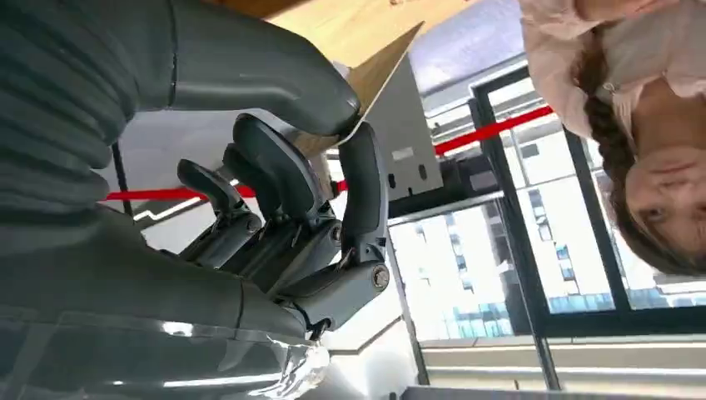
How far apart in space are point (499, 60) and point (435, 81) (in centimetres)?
52.5

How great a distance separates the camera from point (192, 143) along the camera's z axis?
118.15 inches

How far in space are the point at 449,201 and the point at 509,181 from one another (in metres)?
2.442

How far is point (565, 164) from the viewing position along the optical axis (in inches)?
121.95

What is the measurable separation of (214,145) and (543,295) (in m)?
3.170

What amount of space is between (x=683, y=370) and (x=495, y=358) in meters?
1.687

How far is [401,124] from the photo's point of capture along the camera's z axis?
3.672ft

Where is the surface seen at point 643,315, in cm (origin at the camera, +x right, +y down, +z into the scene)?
(224.1, 87.3, 276.1)

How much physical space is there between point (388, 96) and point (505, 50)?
6.820 ft

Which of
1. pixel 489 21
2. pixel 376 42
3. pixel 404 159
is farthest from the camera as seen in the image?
pixel 489 21

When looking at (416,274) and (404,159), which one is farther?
(416,274)

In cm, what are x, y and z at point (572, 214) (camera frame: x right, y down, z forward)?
(187.7, 10.2, 307.4)

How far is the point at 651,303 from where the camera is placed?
2.785 meters

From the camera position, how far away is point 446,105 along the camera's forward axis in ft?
10.956

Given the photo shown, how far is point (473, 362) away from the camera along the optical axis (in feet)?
14.097

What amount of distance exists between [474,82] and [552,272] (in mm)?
1802

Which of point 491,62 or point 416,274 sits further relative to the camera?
point 416,274

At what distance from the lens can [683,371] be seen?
10.822ft

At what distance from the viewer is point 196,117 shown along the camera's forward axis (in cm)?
253.0

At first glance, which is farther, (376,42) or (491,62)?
(491,62)

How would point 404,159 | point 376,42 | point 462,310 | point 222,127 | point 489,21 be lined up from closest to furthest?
point 376,42, point 404,159, point 489,21, point 222,127, point 462,310

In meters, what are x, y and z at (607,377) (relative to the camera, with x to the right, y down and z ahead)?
(2.467, 1.706, 3.469)

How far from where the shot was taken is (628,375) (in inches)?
135.01
